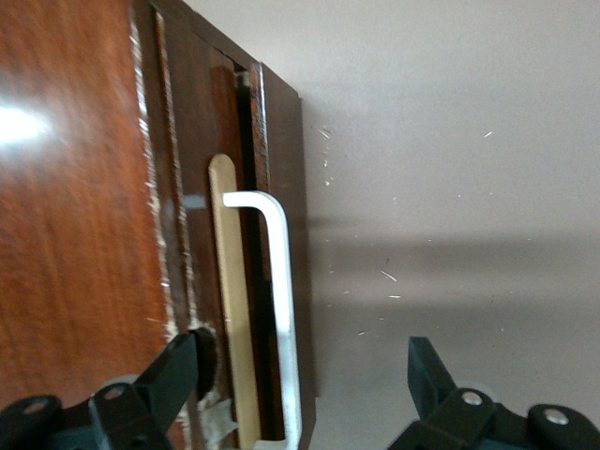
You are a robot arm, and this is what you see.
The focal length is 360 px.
Input: Let me know the depth of the point at (375, 317).
Output: 353 millimetres
Input: Tell me how far it is between the handle @ (281, 292) and the point at (316, 253).
Output: 161 millimetres
Input: Less than 300 millimetres between the lens and the point at (204, 296)? True or false?
Output: True
Input: So how far is the point at (222, 90) from the point at (129, 269)?
Output: 108 millimetres
